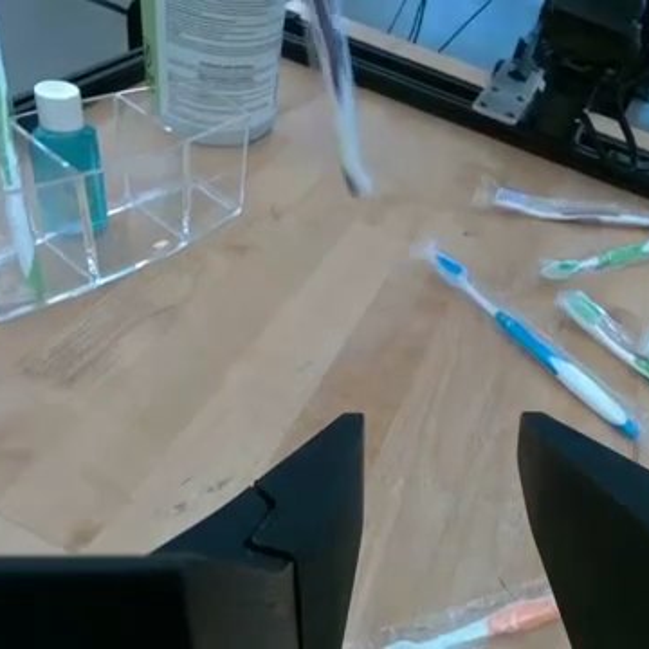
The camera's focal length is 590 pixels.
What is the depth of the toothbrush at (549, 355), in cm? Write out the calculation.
Real size ≈ 18.4 cm
Endpoints: (432, 251), (639, 435)
Size in pixels = √((639 − 432)² + (435 − 251)²) = 277 px
Depth = focal length × real size / size in pixels = 590 × 18.4 / 277 = 39.2 cm
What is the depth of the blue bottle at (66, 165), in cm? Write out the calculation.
Real size ≈ 8.0 cm
Endpoints: (55, 81), (76, 233)
Size in pixels = √((76 − 55)² + (233 − 81)²) = 153 px
Depth = focal length × real size / size in pixels = 590 × 8.0 / 153 = 30.8 cm
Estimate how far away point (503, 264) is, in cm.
45.5
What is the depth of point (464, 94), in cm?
63.9
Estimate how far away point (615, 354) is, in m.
0.41
